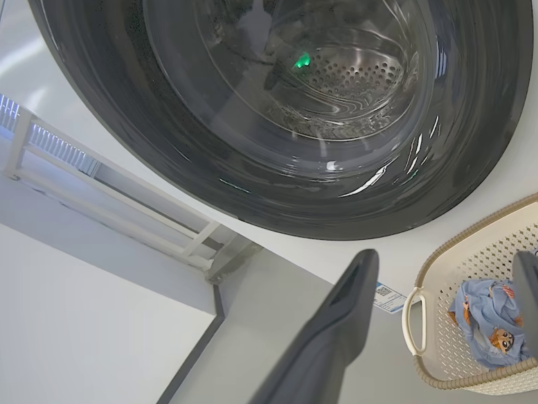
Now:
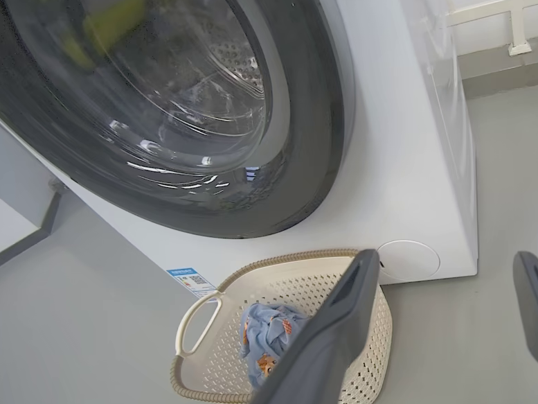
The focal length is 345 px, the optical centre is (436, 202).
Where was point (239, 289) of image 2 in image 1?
[432, 280]
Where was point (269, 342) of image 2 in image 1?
[499, 313]
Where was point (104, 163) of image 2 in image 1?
[280, 199]
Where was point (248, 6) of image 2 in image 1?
out of view
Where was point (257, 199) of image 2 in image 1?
[435, 168]
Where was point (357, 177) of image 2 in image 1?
[525, 103]
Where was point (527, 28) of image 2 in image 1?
out of view
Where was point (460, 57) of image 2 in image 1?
out of view
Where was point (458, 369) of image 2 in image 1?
out of view
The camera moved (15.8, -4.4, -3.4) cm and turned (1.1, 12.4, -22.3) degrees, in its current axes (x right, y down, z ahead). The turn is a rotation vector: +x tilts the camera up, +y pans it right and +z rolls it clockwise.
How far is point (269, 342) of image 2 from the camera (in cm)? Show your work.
Match in image 1: (499, 313)
Lens distortion: small
With the camera's turn undone = (499, 313) rotated by (-1.1, -12.4, 22.3) degrees = (378, 321)
Parallax in x = 378 - 269 = 109 px
Pixels from centre = 378 - 436 = -58 px
Depth = (focal length · move right - pixels from centre · move ahead) / parallax = (345 · 15.8 - (-58) · (-3.4)) / 109 = (5451 - 197.2) / 109 = 5253.8 / 109 = 48.2 cm
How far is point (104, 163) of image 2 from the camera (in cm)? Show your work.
Match in image 1: (280, 199)
Lens distortion: too large to triangulate
Depth ≈ 45.2 cm
